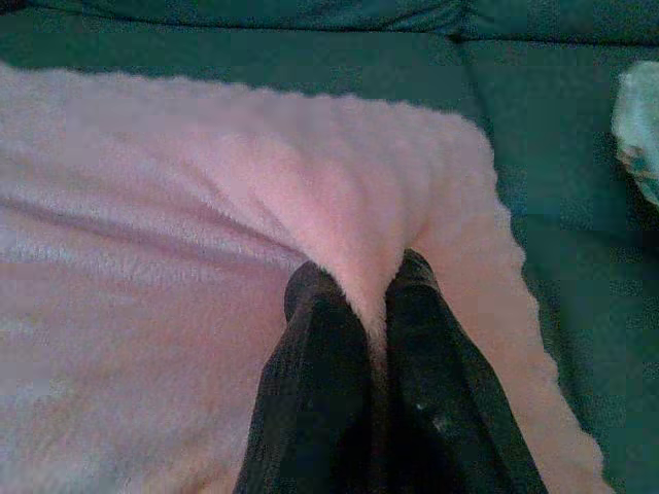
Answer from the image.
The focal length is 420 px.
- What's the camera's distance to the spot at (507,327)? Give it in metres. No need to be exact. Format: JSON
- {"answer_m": 0.11}
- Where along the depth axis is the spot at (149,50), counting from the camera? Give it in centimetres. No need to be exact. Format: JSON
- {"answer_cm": 41}
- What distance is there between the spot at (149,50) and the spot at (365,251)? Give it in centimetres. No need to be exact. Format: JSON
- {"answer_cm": 43}
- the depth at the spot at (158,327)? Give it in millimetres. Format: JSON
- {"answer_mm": 93}
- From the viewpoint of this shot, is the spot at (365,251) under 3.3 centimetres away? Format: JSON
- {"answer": false}
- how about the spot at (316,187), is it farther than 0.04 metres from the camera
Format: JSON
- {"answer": true}
